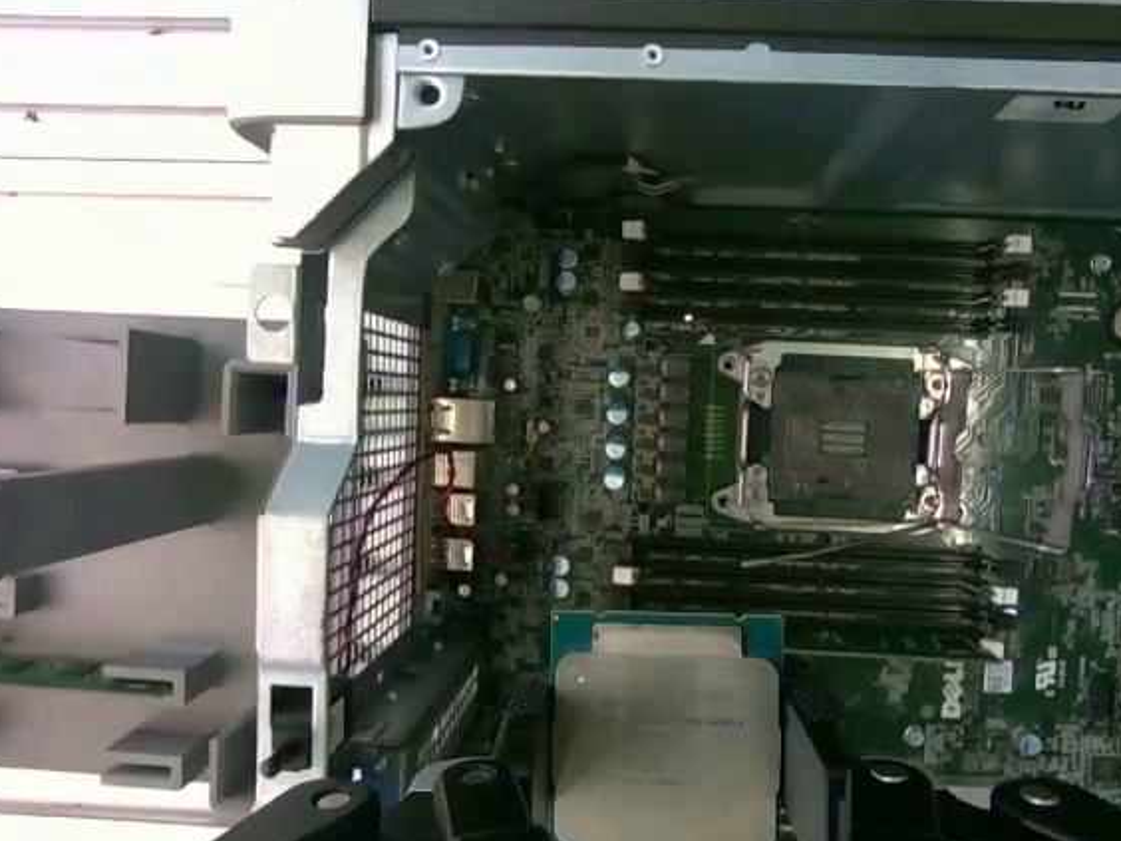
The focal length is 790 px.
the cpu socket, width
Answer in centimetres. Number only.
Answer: 8.4
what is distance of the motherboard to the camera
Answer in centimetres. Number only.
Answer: 31.7
